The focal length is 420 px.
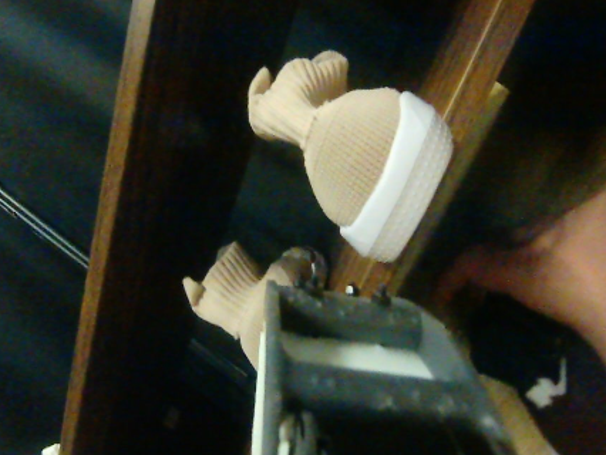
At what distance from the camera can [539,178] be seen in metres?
0.292

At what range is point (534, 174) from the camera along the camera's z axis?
299mm

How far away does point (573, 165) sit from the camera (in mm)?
267

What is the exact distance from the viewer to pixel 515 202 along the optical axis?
30.6 centimetres
